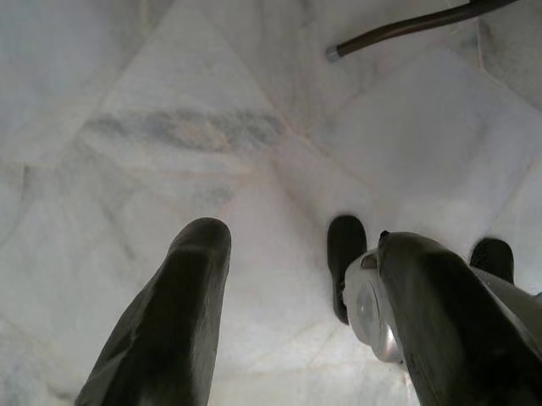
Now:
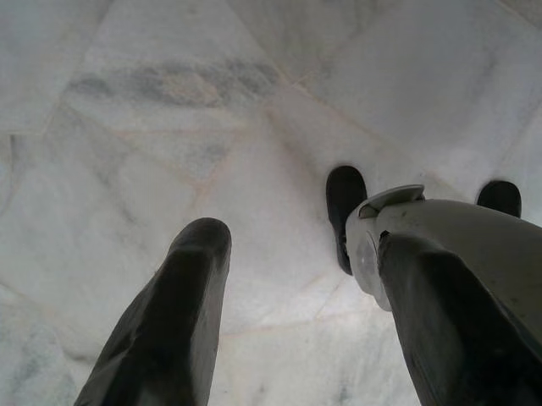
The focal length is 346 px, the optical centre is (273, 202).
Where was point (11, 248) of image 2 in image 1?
[9, 276]
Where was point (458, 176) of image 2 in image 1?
[453, 231]
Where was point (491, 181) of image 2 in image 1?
[485, 238]
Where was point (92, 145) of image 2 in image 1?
[102, 181]
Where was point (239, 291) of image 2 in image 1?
[233, 334]
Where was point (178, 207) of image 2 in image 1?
hidden
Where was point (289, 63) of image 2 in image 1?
[295, 116]
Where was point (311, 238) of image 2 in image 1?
[308, 285]
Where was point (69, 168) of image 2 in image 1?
[77, 201]
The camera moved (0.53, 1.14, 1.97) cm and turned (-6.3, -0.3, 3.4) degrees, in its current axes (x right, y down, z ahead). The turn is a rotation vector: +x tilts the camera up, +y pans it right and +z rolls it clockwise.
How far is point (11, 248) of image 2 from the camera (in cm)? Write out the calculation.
Match in image 1: (9, 276)
Lens distortion: small
Corrected for the turn = (9, 276) rotated by (6.3, 0.3, -3.4) degrees = (21, 252)
Parallax in x = 21 - 11 = 10 px
Pixels from centre = 21 - 273 = -252 px
Depth = (focal length * move right - pixels from centre * move ahead) / parallax = (346 * 0.53 - (-252) * 1.97) / 10 = (183.38 - (-496.44)) / 10 = 679.82 / 10 = 68.0 cm
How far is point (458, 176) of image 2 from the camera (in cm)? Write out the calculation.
Match in image 1: (453, 231)
Lens distortion: small
Corrected for the turn = (453, 231) rotated by (6.3, 0.3, -3.4) degrees = (455, 182)
Parallax in y = 182 - 176 = 6 px, too small to triangulate
Estimated depth: about 61.1 cm
